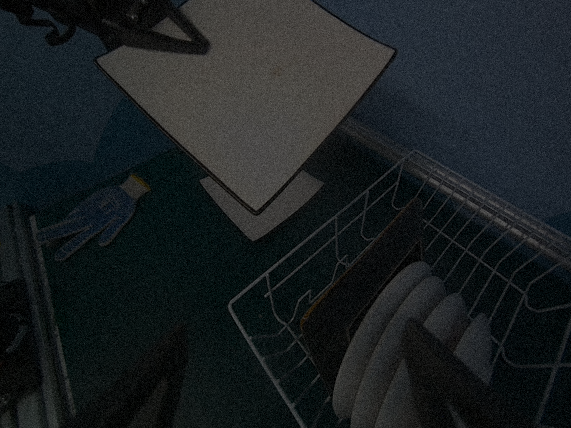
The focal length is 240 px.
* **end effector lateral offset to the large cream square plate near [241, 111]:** 0.044 m left
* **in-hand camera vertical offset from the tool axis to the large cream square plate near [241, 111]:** 0.050 m up
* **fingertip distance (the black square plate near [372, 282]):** 0.172 m
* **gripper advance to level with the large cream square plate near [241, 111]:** 0.186 m
